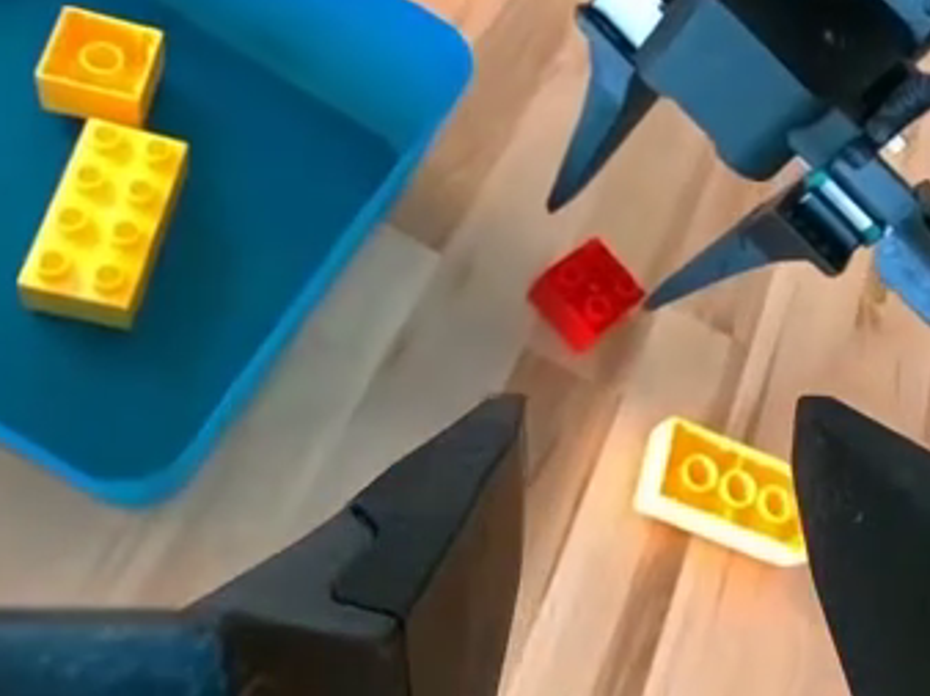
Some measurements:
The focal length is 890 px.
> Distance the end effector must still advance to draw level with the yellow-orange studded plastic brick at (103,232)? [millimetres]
174 millimeters
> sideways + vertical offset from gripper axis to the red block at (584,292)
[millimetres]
left: 15 millimeters, down: 62 millimeters
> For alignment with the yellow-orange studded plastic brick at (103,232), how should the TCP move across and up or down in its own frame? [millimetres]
left: 167 millimeters, down: 25 millimeters
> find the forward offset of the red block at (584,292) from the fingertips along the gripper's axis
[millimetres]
221 millimeters
